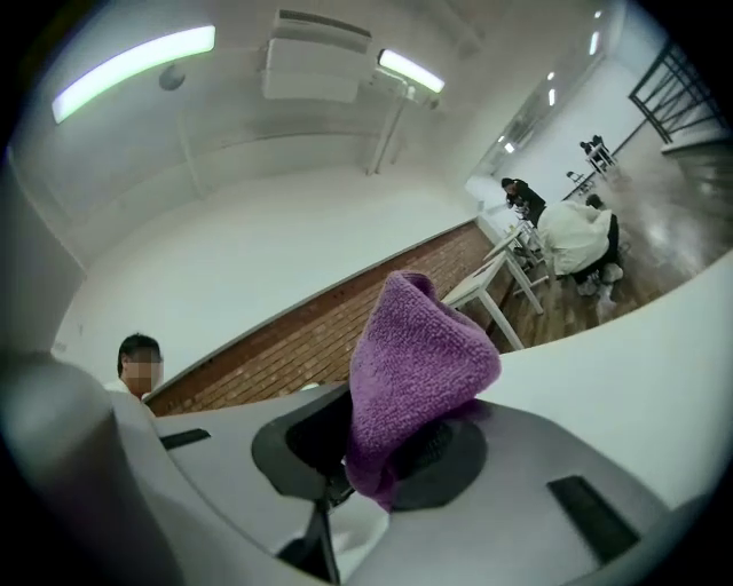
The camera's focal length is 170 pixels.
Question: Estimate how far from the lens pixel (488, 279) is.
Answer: The camera is 110.1 centimetres from pixel (488, 279).

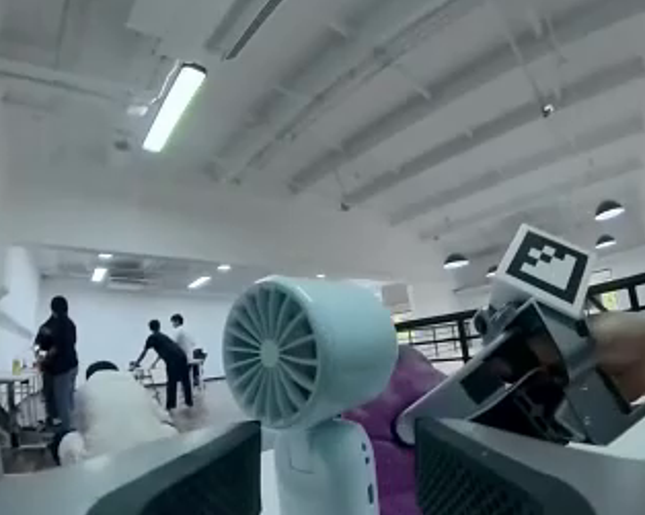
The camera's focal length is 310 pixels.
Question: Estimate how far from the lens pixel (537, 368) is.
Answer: The camera is 17.4 centimetres from pixel (537, 368).

